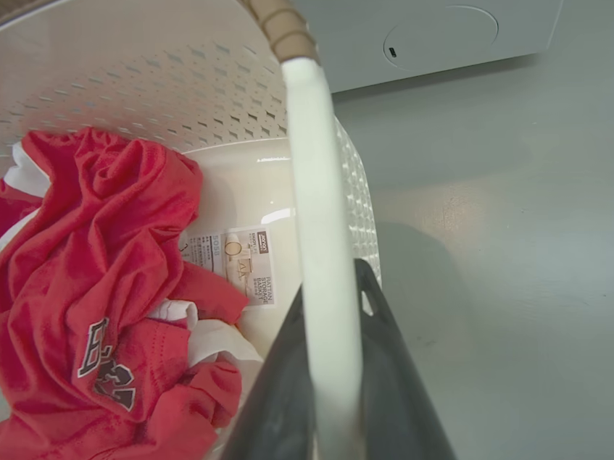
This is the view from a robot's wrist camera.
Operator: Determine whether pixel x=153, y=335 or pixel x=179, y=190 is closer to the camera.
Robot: pixel x=153, y=335
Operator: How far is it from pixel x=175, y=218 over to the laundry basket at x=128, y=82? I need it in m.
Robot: 0.077
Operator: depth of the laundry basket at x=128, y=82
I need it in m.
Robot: 0.211
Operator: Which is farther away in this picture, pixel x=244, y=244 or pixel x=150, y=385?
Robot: pixel x=244, y=244
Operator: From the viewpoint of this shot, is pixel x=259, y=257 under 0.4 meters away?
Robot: Yes
